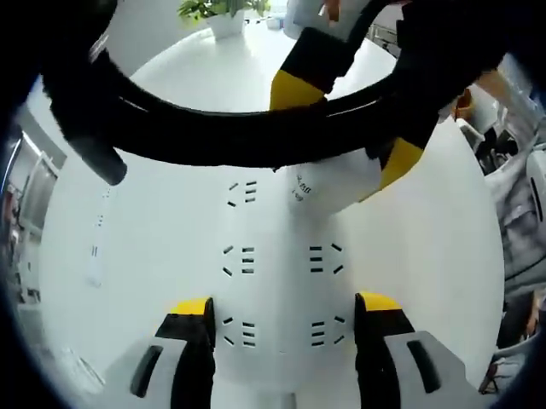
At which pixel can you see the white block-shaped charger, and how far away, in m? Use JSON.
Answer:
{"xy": [328, 183], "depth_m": 0.081}

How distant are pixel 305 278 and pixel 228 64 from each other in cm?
42.0

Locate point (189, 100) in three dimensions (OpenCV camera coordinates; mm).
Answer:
(-150, -188, 224)

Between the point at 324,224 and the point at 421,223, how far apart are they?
11.0cm

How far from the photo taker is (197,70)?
282 mm

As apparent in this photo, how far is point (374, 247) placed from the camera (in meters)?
0.131

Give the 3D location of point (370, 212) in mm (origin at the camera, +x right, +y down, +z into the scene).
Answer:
(76, -2, 141)

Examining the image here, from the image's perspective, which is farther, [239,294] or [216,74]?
[216,74]

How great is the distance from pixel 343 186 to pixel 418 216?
0.119 metres

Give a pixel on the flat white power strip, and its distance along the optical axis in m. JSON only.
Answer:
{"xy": [278, 281], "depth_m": 0.096}

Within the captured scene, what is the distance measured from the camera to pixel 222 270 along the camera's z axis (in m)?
0.107

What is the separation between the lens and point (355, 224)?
139 mm

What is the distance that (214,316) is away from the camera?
9.6cm

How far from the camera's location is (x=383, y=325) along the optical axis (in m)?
0.060

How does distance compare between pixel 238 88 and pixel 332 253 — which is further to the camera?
pixel 238 88

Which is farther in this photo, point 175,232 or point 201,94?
point 201,94

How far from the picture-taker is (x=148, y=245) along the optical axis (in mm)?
138

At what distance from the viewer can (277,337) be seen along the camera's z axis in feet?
0.275

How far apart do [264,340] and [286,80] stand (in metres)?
0.123

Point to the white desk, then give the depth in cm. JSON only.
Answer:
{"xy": [162, 231], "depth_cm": 14.3}
